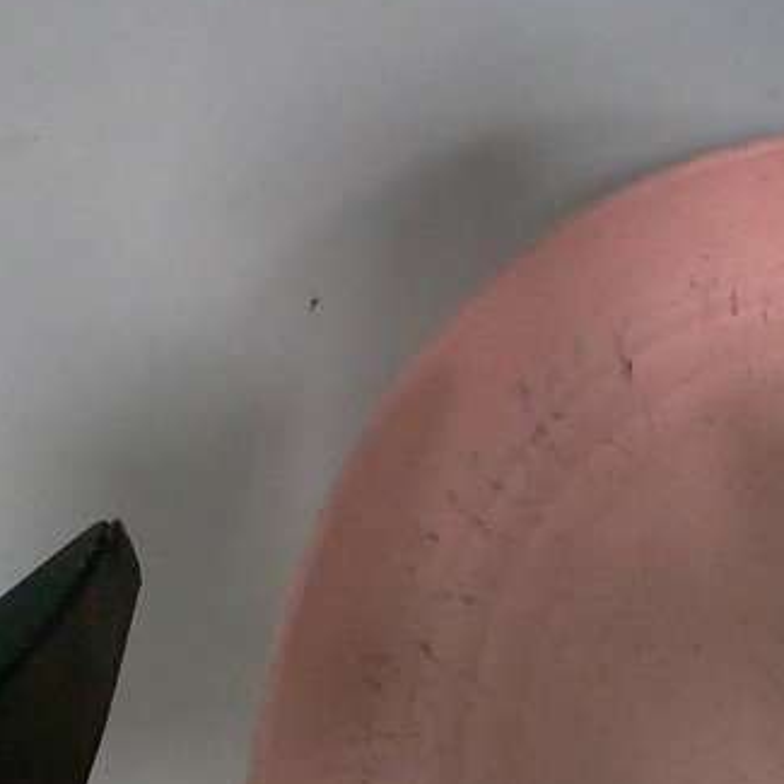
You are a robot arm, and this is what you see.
Prompt: Relative to my fingertips, how far to the side is the pink plate at <782, 536>?
Response: Looks like 5.5 cm to the right.

Prompt: would 2 cm of forward travel leave the gripper short of the pink plate at <782, 536>
True or false?
Response: True

